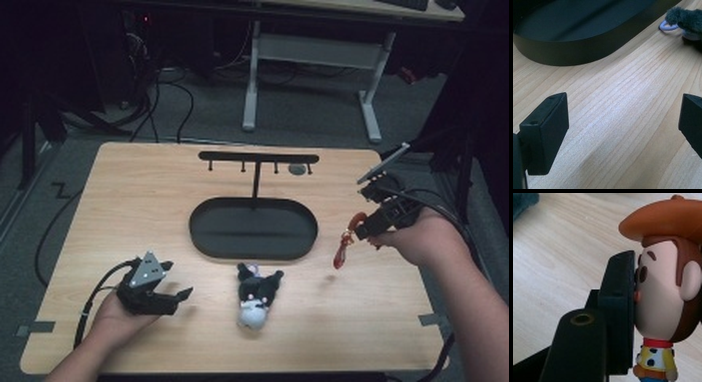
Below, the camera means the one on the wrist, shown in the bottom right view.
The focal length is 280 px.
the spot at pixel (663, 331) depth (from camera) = 89 mm.
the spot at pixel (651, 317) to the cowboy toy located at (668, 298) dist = 8 mm.
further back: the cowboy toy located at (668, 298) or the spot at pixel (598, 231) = The spot at pixel (598, 231).
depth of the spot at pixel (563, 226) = 296 mm.
